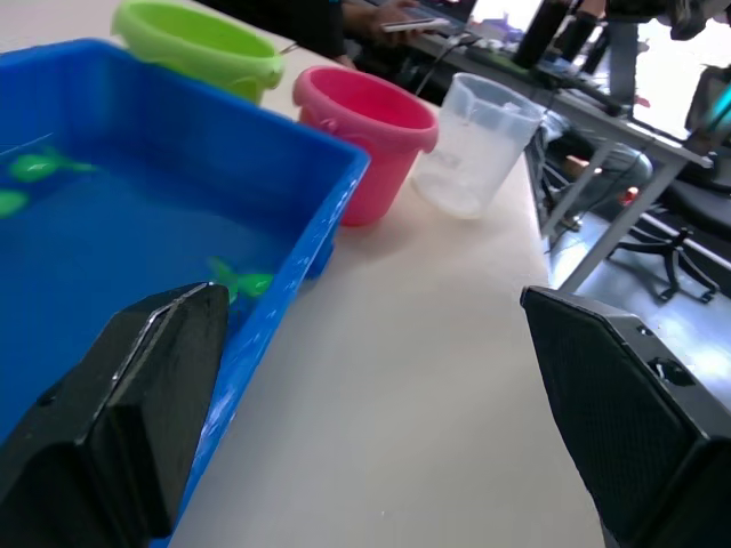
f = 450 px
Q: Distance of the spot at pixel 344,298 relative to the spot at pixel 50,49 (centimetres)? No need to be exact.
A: 22 cm
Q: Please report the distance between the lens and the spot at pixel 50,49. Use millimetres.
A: 247 mm
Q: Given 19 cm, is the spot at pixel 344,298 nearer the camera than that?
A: No
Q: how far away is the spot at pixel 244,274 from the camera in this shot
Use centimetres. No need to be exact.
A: 26 cm
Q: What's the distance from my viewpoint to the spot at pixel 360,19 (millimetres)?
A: 1132 mm
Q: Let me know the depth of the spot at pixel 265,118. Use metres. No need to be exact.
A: 0.27 m
